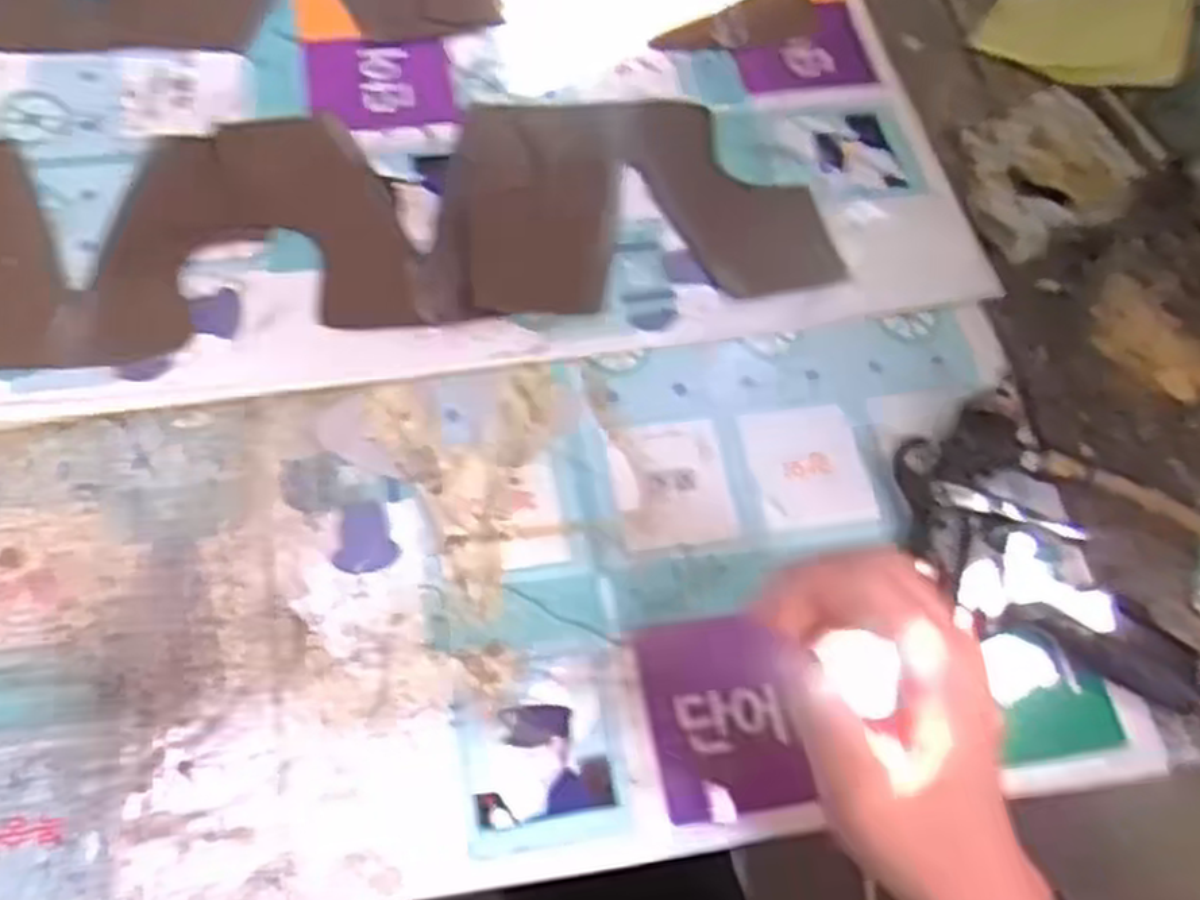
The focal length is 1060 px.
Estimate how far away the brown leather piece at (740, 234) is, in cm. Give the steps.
Edge pixels: (427, 267), (838, 252)
Physical size ≈ 22.5 cm
Size in pixels = sqrt((838 - 427)^2 + (267 - 252)^2) = 411 px
Distance = focal length * physical size / size in pixels = 1060 * 22.5 / 411 = 58.0 cm
